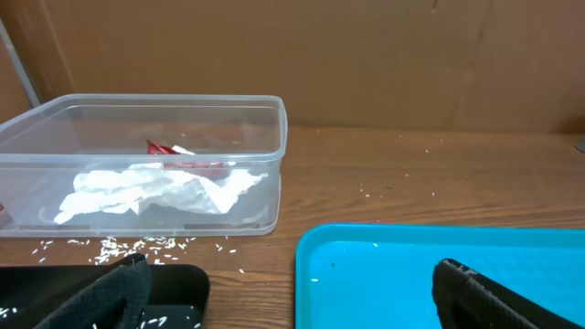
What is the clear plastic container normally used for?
Storing things
How distant is point (305, 105) from the tub at (184, 102)? Give it in centimeters.
24.6 centimetres
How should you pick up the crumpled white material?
Pinch a raised fold gently
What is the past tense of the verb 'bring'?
Brought
Less than 69 centimetres between the lens and the tub at (184, 102)? True or false?
true
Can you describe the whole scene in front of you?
A clear container with crumpled white material and something red inside stands on a brown wood-grain surface. A blue tray is on the right and a black one is at the lower left, with small white grains scattered nearby. Two dark gripper fingers reach in from the bottom of the view.
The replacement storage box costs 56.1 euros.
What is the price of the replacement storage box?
56.1 euros
